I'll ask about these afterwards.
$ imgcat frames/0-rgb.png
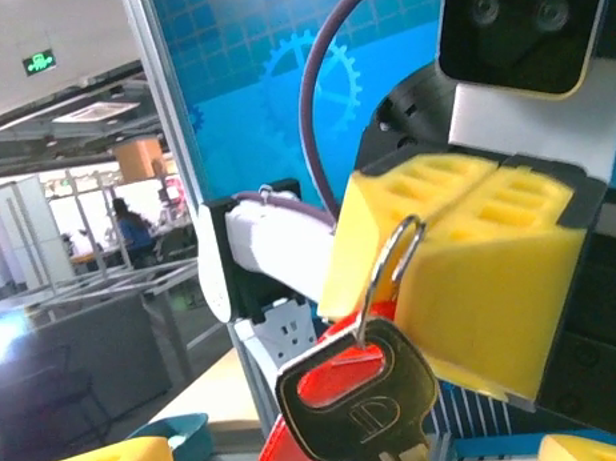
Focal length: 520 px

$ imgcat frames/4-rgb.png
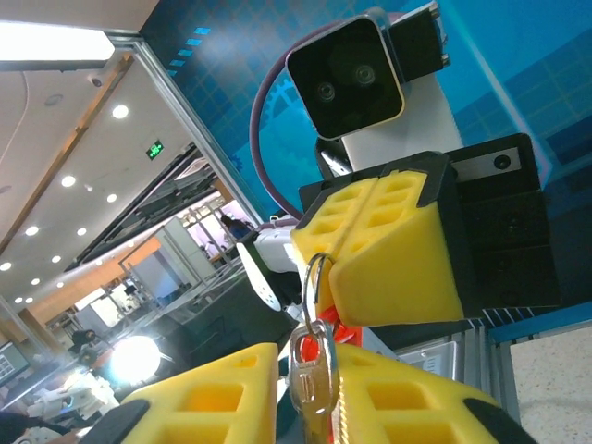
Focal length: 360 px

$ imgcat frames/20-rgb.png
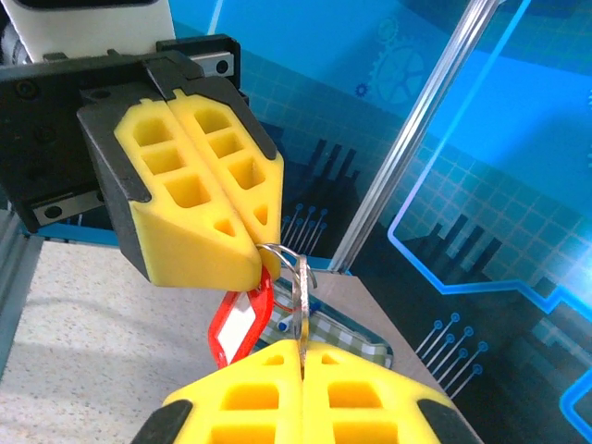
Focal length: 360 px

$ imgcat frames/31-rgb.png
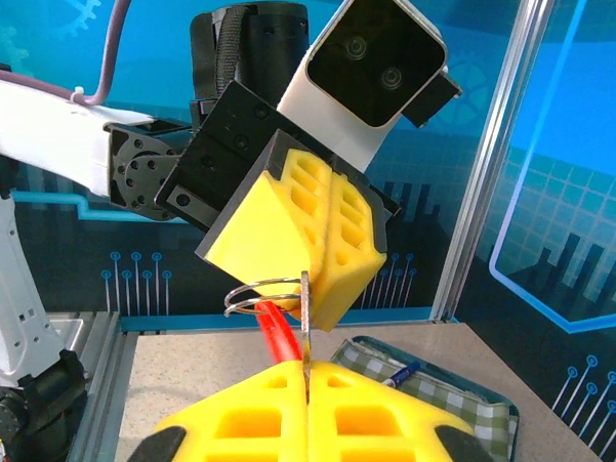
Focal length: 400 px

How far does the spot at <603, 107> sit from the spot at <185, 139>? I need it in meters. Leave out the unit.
0.671

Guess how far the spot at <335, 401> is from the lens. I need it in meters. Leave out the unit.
0.071

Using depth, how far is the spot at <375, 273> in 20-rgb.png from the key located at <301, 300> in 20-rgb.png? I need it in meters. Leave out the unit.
0.856

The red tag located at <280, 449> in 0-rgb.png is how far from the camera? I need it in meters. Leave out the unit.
0.094

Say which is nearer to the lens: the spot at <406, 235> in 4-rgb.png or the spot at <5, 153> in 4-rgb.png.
spot at <406, 235> in 4-rgb.png

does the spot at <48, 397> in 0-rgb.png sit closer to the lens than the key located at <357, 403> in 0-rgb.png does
no

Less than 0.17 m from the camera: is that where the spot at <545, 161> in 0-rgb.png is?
yes

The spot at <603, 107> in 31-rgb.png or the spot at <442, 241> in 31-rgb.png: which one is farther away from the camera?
spot at <442, 241> in 31-rgb.png

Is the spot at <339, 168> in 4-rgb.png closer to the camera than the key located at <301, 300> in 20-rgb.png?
no

